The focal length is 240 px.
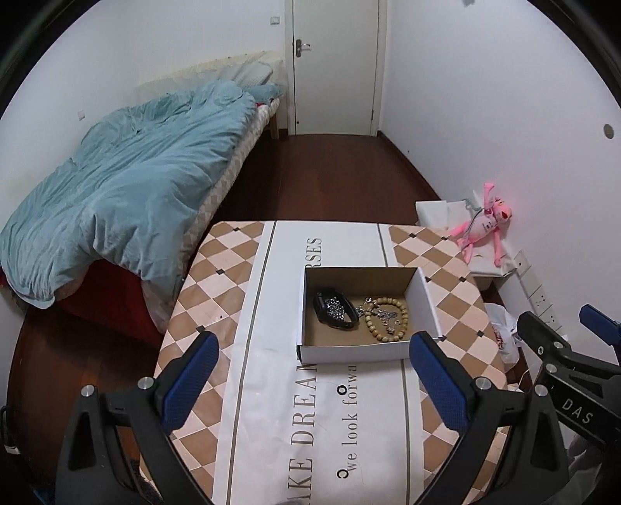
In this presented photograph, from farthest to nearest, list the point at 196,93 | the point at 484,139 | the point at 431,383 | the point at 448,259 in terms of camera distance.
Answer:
1. the point at 196,93
2. the point at 484,139
3. the point at 448,259
4. the point at 431,383

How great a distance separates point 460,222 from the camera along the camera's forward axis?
91.5 centimetres

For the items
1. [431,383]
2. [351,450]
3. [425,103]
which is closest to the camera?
[431,383]

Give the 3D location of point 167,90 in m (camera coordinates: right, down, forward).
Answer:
(-1.403, -1.678, 1.511)

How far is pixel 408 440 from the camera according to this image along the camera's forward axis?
231 mm

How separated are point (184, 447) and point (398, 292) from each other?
40.9cm

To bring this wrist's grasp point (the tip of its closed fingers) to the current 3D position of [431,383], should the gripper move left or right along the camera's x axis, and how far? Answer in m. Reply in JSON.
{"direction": "right", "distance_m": 0.051}

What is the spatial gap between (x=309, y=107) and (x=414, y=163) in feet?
3.933

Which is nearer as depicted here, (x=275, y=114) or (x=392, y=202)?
(x=392, y=202)

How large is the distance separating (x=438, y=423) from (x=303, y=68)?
2505 millimetres

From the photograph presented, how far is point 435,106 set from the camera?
43.15 inches

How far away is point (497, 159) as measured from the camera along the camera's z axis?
718 mm

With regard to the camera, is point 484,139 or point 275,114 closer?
point 484,139

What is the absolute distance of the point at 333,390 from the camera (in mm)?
286

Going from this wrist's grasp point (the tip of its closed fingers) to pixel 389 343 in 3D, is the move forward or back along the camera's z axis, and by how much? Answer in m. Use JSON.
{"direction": "forward", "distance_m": 0.128}

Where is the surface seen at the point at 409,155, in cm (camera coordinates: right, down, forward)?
(76.9, -86.0, 163.8)

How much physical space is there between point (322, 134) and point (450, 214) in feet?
5.809

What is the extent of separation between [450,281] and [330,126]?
2.287 metres

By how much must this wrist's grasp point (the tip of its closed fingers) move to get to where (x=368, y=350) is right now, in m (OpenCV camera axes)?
(0.068, 0.069, 0.139)

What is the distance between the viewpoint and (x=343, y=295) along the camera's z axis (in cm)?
36.4

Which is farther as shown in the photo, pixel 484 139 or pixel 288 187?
pixel 288 187

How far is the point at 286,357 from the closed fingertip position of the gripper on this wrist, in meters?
0.215

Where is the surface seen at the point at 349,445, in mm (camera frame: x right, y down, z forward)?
(46, 228, 233)

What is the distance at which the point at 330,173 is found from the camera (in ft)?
5.293

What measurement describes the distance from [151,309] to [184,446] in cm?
32.0

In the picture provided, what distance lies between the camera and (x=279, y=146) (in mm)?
1994

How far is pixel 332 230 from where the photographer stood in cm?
50.0
